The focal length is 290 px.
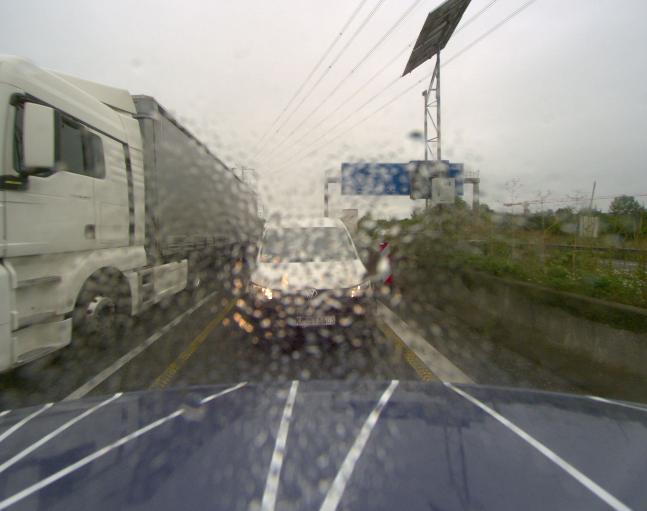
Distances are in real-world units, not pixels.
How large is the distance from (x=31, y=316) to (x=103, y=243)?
1.15 m

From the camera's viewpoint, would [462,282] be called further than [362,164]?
No

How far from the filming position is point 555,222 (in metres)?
30.7

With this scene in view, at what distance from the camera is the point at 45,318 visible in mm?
2926

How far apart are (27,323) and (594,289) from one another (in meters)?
6.14

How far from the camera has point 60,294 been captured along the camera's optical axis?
3.04 metres

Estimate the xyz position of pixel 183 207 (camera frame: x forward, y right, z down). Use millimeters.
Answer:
(6335, -3200, -1073)

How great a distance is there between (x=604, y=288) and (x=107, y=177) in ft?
20.6

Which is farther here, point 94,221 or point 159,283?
point 159,283

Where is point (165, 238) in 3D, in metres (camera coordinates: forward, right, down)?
(5.42, -3.08, -0.32)

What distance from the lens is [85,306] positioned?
3407 mm

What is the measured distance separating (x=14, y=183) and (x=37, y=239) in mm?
629

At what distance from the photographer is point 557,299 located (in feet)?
11.1

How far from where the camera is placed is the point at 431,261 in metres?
6.32

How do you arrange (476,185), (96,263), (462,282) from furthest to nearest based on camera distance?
(476,185) > (462,282) > (96,263)

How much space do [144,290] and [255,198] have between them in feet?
43.0

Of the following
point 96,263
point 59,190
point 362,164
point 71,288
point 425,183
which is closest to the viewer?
point 59,190

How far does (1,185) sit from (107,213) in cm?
141

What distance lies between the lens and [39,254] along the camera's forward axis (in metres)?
2.73

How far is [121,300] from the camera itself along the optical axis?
4.22m

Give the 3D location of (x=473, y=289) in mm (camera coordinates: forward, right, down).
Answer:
(4806, 2253, 498)

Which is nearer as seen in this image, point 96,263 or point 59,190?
point 59,190

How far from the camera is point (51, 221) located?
2861 millimetres
